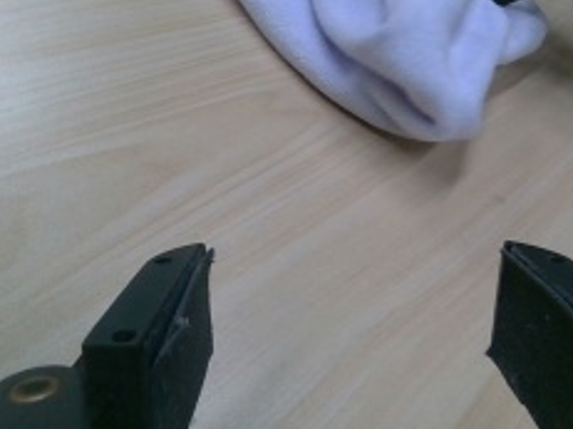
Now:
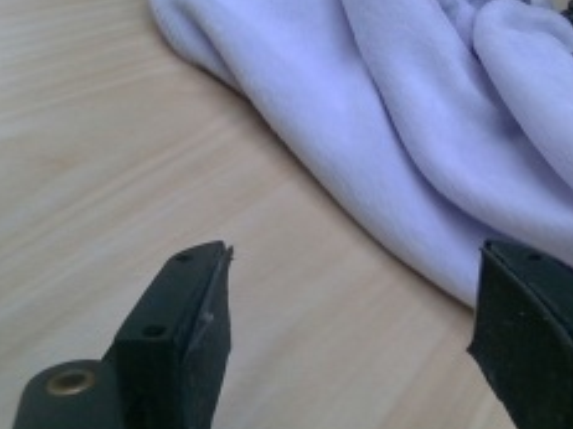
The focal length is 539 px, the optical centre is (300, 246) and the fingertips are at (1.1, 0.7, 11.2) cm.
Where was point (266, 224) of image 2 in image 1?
[350, 231]
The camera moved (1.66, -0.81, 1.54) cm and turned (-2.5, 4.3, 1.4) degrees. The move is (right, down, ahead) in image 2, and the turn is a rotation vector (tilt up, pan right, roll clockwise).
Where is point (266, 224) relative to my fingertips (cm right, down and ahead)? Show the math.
Same point in image 1: (350, 231)
Lens distortion: small
Without the rotation = (350, 231) rotated by (2.5, -4.3, -1.4) degrees = (309, 207)
Shift in x = 309 - 266 = 43 px
Pixels from centre = 309 - 300 = 9 px
Depth = (focal length * move right - pixels from centre * move ahead) / shift = (539 * 1.66 - 9 * 1.54) / 43 = (894.74 - 13.86) / 43 = 880.88 / 43 = 20.5 cm
Right of the camera = (x - centre x) * depth / focal length = (266 - 300) * 20.5 / 539 = -1.3 cm
Down from the camera = (y - centre y) * depth / focal length = (224 - 246) * 20.5 / 539 = -0.8 cm
From the fingertips = (right, down, depth) - fingertips = (-1.3, -0.8, 20.5) - (1.1, 0.7, 11.2) = (-2.4, -1.5, 9.3) cm
Between the fingers? no
